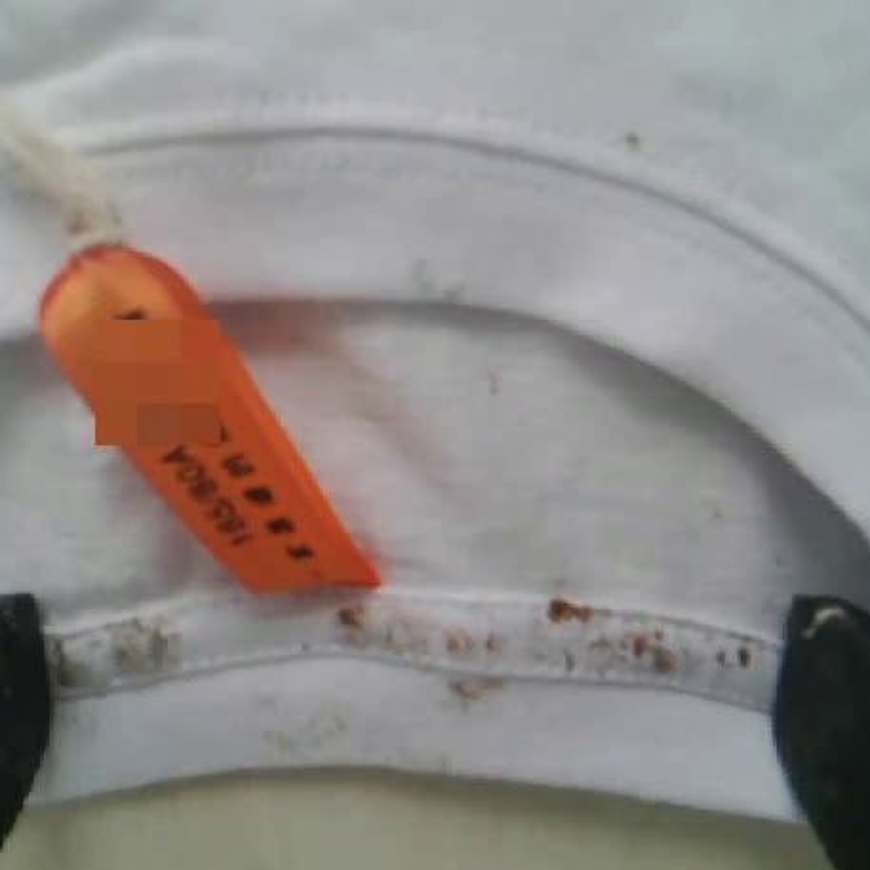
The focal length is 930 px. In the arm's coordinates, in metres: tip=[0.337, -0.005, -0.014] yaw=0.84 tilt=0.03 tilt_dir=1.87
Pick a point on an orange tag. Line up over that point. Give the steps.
Orange tag: at (204, 429)
Where the gripper would land: (419, 643)
Error right in the picture ≈ -0.024 m
Error up in the picture ≈ 0.035 m
Picture right, in the arm's axes = (cos(yaw), sin(yaw)) = (cos(0.84), sin(0.84)) = (0.667, 0.745)
Picture up, in the arm's axes = (-sin(yaw), cos(yaw)) = (-0.745, 0.667)
Move = error right × picture right + error up × picture up = -0.024 × (0.667, 0.745) + 0.035 × (-0.745, 0.667) = (-0.042, 0.005) m
Goal = tip + move = (0.337, -0.005) + (-0.042, 0.005) = (0.295, 0.000) m
Distance to move = √((-0.042)² + 0.005²) = 0.042 m
Lined up before moving (within 0.02 m)? 0.042 ≥ 0.02, so no
